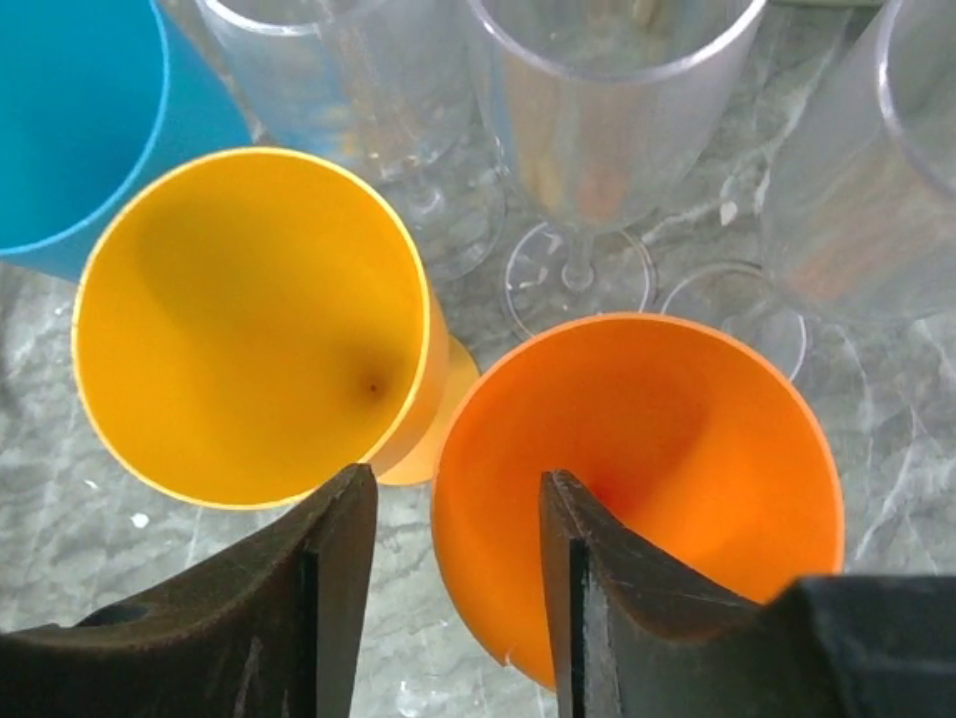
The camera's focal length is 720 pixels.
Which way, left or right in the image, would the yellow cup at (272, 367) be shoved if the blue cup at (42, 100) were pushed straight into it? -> right
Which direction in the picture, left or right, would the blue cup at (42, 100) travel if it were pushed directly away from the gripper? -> left
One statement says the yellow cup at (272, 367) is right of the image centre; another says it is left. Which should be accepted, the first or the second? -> the second
